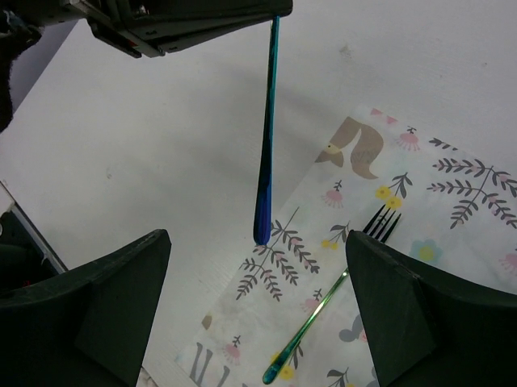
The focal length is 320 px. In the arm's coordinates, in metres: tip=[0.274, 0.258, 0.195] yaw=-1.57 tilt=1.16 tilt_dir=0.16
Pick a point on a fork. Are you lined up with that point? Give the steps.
Fork: pixel (271, 372)
Spot straight below the gripper: (322, 261)
Gap right in the picture ≈ -0.056 m
Gap up in the picture ≈ -0.106 m
Picture right, in the arm's axes = (cos(yaw), sin(yaw)) = (cos(-1.57), sin(-1.57)) = (0.001, -1.000)
Picture up, in the arm's axes = (-sin(yaw), cos(yaw)) = (1.000, 0.001)
Move = gap right * picture right + gap up * picture up = -0.056 * (0.001, -1.000) + (-0.106) * (1.000, 0.001) = (-0.106, 0.056) m
Target = tip + move = (0.274, 0.258) + (-0.106, 0.056) = (0.168, 0.314) m
Length of the move = sqrt((-0.106)^2 + 0.056^2) = 0.120 m
Lined up (within 0.02 m)? 0.120 >= 0.02, so no
